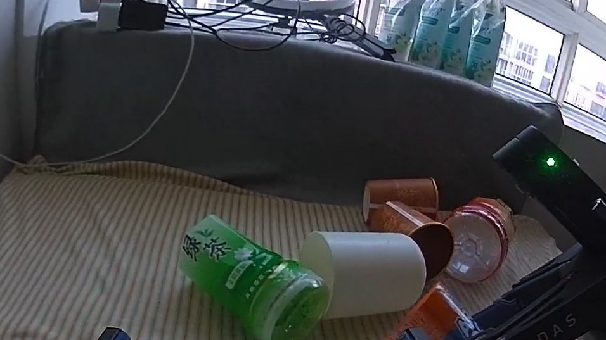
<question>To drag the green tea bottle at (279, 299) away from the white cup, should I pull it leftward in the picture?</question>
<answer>yes</answer>
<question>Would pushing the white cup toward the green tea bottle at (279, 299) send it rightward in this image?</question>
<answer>no</answer>
